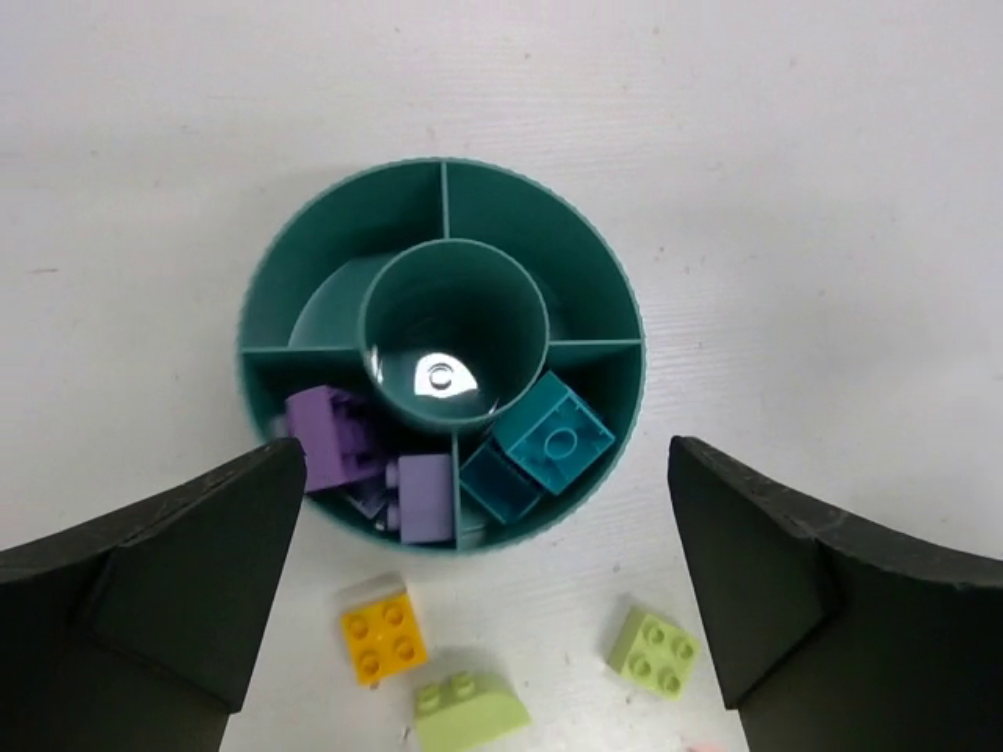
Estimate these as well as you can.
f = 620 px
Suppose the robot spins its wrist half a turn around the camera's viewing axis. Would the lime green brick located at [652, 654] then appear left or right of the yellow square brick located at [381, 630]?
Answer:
left
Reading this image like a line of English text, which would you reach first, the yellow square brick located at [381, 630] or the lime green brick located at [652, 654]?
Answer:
the yellow square brick
